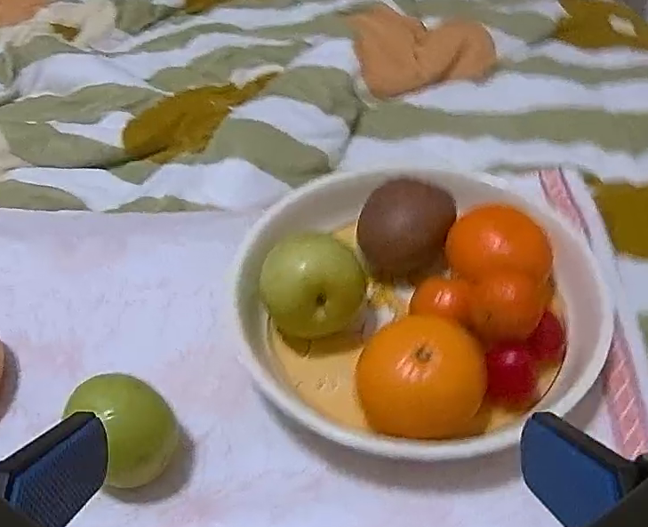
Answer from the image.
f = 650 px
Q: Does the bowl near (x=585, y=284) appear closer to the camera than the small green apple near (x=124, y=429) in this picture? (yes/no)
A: No
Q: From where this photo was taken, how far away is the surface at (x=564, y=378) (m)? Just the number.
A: 0.310
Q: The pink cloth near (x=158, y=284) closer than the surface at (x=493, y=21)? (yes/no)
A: Yes
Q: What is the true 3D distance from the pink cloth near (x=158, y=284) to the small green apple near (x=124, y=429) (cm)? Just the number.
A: 13.1
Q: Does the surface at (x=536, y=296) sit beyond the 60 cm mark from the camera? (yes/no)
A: No
